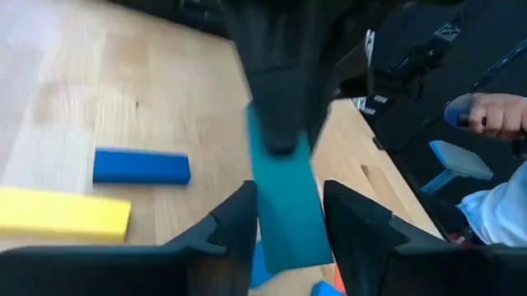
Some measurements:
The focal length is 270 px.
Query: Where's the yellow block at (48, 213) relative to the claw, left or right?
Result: The answer is left.
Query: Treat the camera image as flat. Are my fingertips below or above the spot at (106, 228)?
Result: The fingertips appear above the spot at (106, 228) in the camera image.
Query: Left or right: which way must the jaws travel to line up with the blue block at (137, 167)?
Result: Easy: left.
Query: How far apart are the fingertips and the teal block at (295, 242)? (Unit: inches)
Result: I estimate 0.8 in.
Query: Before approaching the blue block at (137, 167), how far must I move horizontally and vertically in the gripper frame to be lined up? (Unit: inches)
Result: The gripper should go 4.3 in to the left and 1.1 in down.
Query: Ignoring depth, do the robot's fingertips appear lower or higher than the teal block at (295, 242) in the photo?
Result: In the photo, the robot's fingertips appear higher than the teal block at (295, 242).
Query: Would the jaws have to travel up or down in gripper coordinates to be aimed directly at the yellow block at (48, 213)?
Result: Go down.
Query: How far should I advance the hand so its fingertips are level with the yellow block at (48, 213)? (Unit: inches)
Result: 1.6 in ahead.
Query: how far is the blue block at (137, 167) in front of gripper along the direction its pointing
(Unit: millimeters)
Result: Close to 93 mm.
